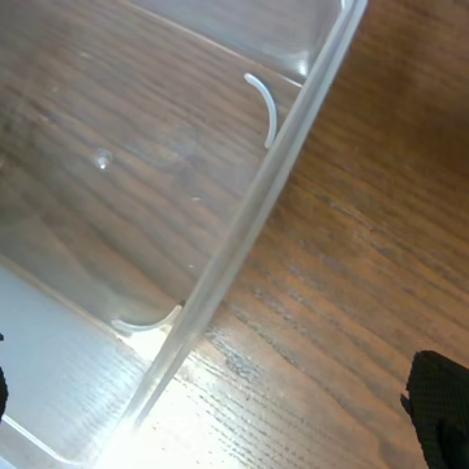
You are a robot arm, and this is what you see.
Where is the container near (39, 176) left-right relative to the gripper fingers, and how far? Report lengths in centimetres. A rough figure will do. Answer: Left by 9 centimetres
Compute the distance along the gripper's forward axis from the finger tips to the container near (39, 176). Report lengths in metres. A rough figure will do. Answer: Around 0.16 metres
